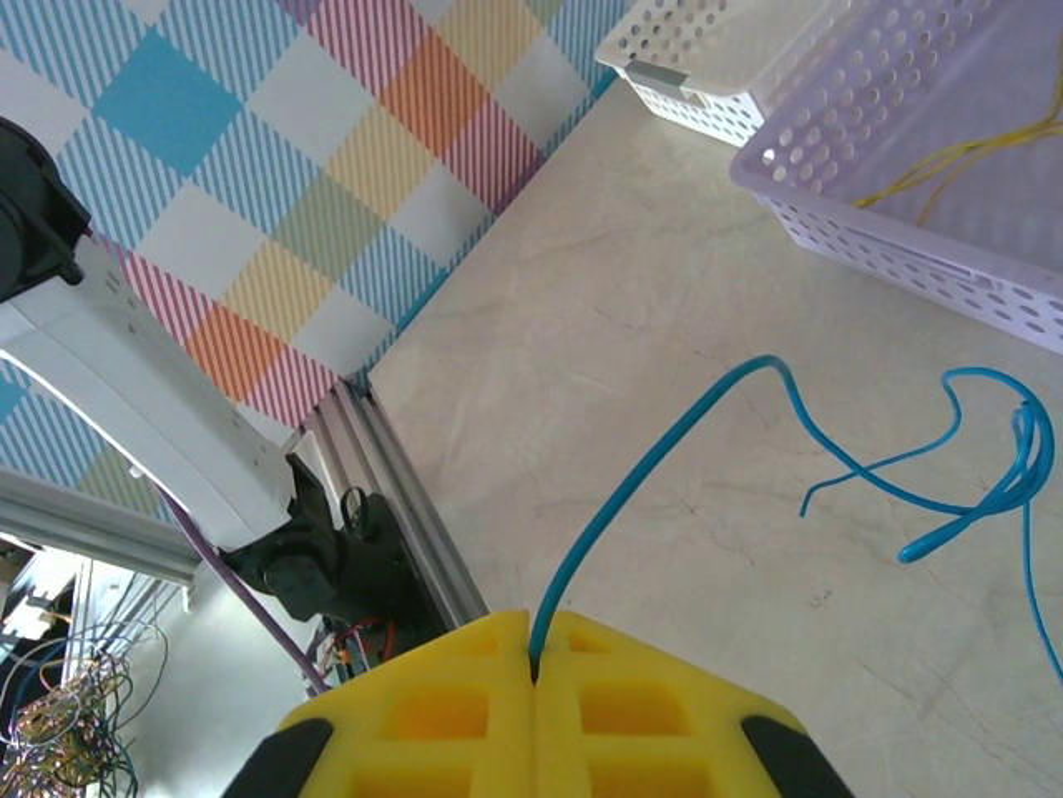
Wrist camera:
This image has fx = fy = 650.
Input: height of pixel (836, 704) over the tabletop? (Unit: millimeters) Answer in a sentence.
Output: Its height is 0 mm.
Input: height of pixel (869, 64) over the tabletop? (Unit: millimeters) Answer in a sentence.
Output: It's 61 mm up.
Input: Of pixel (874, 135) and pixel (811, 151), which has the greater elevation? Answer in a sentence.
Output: It's pixel (811, 151).
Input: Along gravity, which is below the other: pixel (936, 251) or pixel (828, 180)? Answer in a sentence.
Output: Pixel (828, 180) is lower.
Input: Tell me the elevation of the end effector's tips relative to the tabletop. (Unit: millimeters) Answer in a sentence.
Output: The drop is 265 mm.
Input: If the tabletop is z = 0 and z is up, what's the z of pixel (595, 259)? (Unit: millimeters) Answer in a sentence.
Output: It's 0 mm up.
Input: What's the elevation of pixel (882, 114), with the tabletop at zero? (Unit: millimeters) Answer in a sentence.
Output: It's 26 mm up.
